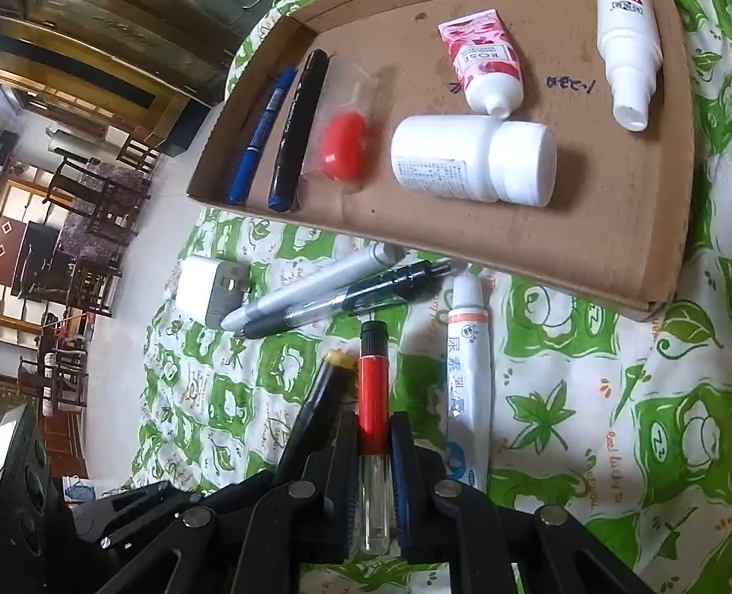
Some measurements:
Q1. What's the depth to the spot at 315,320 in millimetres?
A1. About 176 mm

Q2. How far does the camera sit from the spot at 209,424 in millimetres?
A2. About 209 mm

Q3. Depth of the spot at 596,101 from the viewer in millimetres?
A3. About 104 mm

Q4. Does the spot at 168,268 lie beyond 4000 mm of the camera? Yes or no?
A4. No

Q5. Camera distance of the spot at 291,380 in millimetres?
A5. About 177 mm

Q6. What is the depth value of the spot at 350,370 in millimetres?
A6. About 154 mm

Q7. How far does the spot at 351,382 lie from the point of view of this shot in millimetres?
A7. About 154 mm

